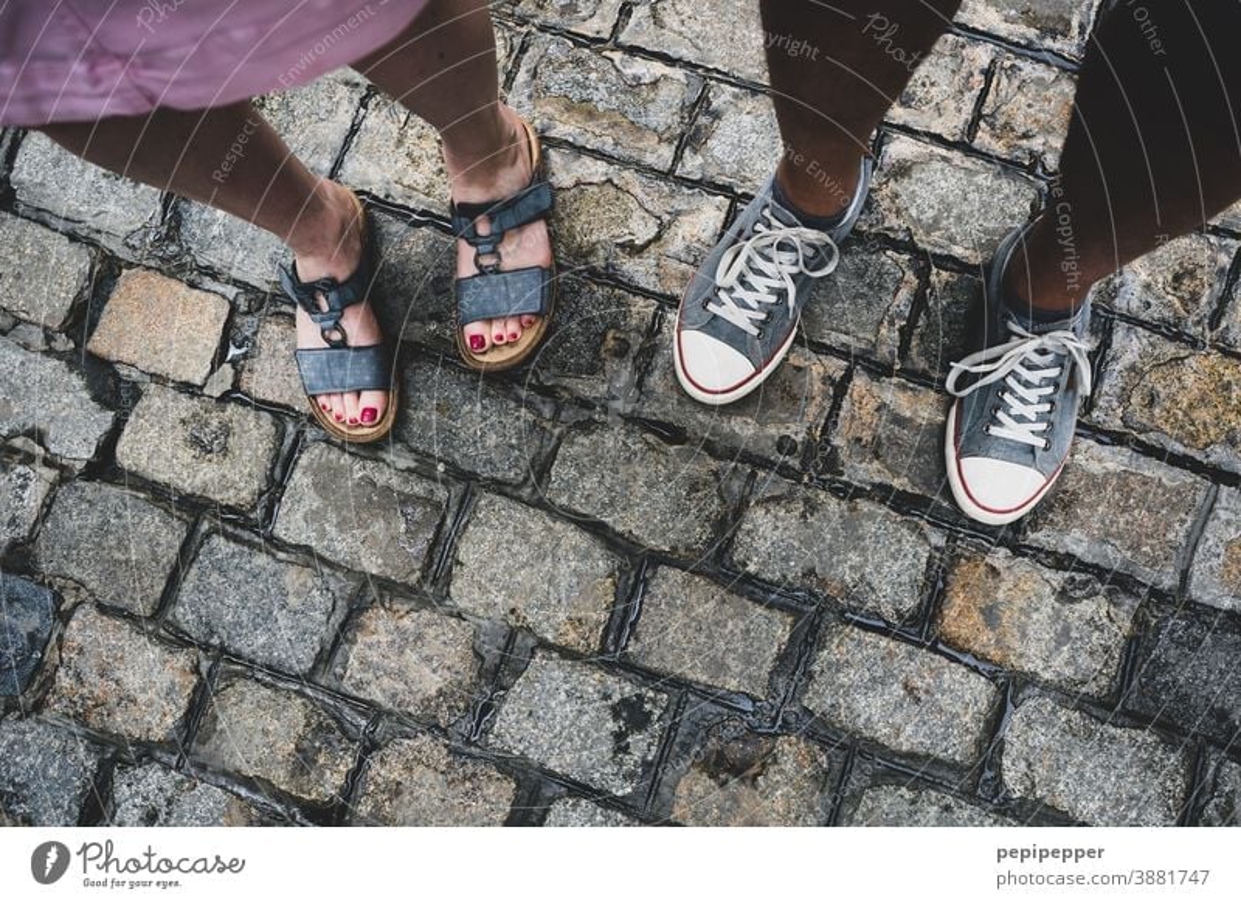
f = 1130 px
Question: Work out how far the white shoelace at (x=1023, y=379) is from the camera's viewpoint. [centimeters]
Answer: 102.7 centimeters

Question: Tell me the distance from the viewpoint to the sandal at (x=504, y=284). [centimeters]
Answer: 105.0 centimeters

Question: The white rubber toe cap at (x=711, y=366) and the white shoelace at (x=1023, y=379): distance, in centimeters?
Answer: 28.4 centimeters

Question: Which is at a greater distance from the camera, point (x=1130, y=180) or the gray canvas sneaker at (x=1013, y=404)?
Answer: the gray canvas sneaker at (x=1013, y=404)

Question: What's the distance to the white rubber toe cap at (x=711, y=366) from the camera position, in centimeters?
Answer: 103.3 centimeters

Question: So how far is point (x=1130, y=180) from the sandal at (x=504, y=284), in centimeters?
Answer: 53.5 centimeters

